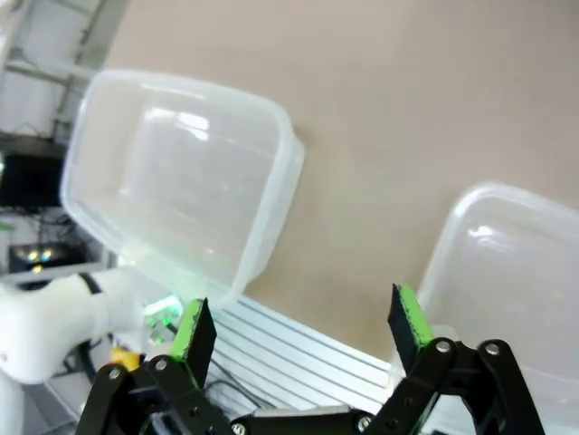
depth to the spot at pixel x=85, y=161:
0.403 metres
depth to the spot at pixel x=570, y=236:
0.248 metres
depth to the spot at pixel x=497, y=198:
0.281 metres
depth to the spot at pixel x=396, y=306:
0.132 metres
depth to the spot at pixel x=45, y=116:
1.707 metres
